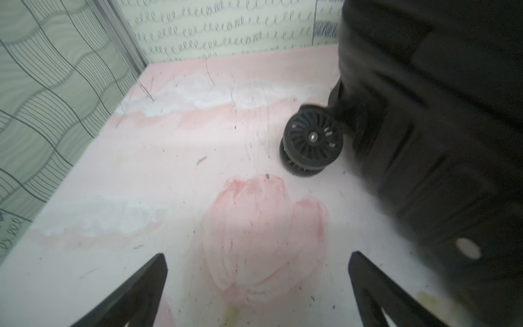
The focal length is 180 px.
Please report the left/right offset of the wheel at (311, 144) from the gripper. [millimetres] Roughly is fine. Number only. Count right as positive. +46
To aim straight at the wheel at (311, 144), how far up or down in the end effector's frame should the gripper travel in millimetres? Roughly is fine. Number only. Positive means down. -28
